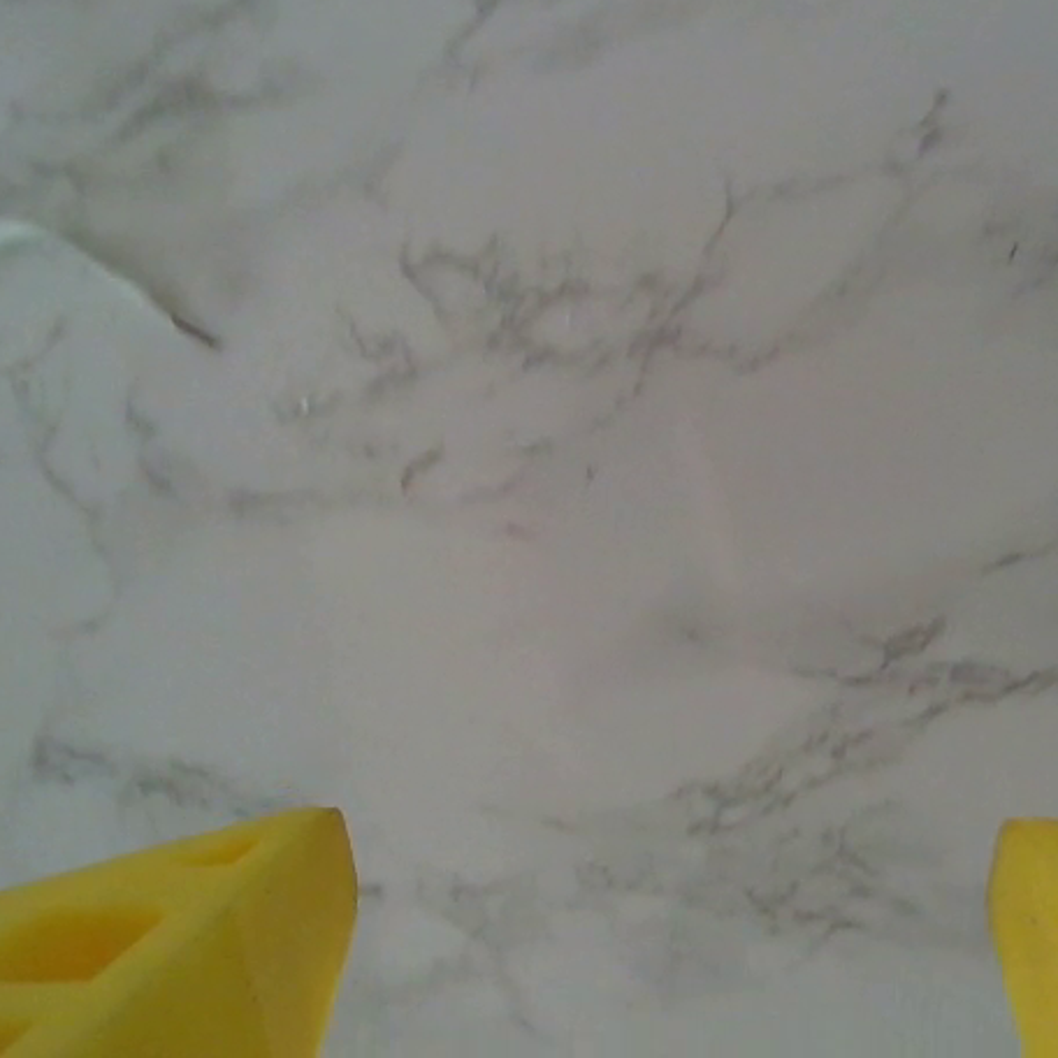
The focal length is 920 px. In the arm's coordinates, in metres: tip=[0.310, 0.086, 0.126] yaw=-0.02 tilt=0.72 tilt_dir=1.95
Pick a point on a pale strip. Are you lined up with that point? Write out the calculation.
Pale strip: pixel (15, 235)
Spot straight below the gripper: (841, 784)
Gap right in the picture ≈ -0.268 m
Gap up in the picture ≈ 0.171 m
Picture right, in the arm's axes = (cos(yaw), sin(yaw)) = (cos(-0.02), sin(-0.02)) = (1.000, -0.020)
Picture up, in the arm's axes = (-sin(yaw), cos(yaw)) = (0.020, 1.000)
Move = gap right · picture right + gap up · picture up = -0.268 · (1.000, -0.020) + 0.171 · (0.020, 1.000) = (-0.265, 0.176) m
Goal = tip + move = (0.310, 0.086) + (-0.265, 0.176) = (0.045, 0.262) m
Distance to move = √((-0.265)² + 0.176²) = 0.318 m
Lined up (within 0.02 m)? 0.318 ≥ 0.02, so no
